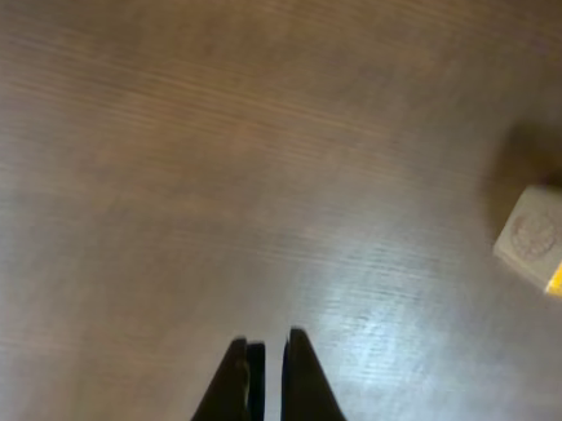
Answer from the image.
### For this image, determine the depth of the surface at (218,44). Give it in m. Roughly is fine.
about 0.13 m

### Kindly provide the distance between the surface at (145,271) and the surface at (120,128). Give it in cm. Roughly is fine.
about 5 cm

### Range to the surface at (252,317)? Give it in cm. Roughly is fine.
about 17 cm

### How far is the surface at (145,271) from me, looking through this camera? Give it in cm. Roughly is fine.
about 16 cm

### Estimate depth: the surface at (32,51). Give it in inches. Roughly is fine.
about 5 in

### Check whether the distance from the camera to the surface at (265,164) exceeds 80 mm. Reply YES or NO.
YES

